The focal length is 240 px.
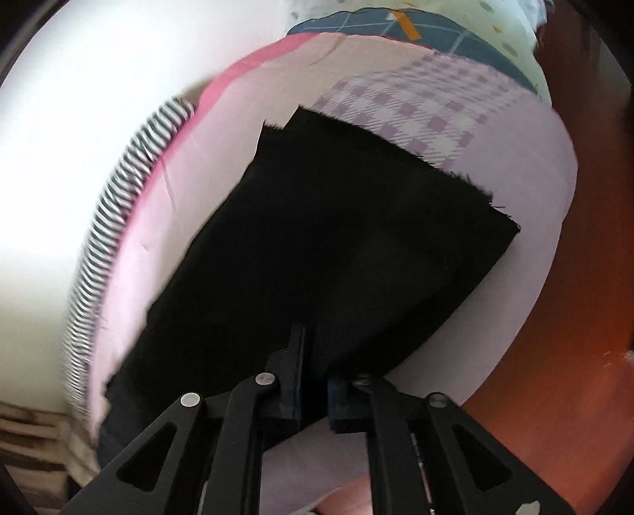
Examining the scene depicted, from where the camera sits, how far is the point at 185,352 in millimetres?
151

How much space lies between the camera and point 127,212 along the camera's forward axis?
37.9 centimetres

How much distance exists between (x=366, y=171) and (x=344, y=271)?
5.7 cm

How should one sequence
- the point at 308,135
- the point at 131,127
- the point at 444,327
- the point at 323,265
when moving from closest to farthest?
1. the point at 444,327
2. the point at 323,265
3. the point at 308,135
4. the point at 131,127

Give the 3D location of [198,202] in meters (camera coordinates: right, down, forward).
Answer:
(-0.126, -0.073, 0.236)

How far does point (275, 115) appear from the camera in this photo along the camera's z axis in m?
0.211

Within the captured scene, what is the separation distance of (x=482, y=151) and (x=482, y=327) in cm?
10.1

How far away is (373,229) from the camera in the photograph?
0.373 ft

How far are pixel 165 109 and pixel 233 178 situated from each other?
0.323 meters

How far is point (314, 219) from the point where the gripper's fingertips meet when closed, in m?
0.064

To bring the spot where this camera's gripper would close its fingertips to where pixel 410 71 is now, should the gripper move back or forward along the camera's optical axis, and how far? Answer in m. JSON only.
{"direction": "forward", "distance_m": 0.028}

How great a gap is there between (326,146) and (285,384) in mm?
135

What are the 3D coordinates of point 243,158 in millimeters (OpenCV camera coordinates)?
(-71, -109, 215)

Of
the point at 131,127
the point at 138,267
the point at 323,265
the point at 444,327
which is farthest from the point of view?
the point at 131,127

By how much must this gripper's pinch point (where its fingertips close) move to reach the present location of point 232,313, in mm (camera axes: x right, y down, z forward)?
(-51, -10, 11)

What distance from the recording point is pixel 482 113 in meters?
0.111

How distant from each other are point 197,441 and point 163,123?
49.2 centimetres

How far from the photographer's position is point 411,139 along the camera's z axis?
0.134 m

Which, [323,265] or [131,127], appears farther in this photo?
[131,127]

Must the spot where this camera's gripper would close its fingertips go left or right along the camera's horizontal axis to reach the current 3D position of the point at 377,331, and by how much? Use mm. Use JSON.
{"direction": "right", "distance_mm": 24}

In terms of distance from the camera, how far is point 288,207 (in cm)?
14.0

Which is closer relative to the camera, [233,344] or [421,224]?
[421,224]

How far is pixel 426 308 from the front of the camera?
0.325 feet

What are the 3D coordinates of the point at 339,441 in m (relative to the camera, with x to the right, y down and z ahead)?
(0.013, 0.092, 0.108)

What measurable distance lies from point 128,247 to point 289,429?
0.446 meters

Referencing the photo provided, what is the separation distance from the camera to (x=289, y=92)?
215mm

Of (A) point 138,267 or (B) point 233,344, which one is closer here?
(B) point 233,344
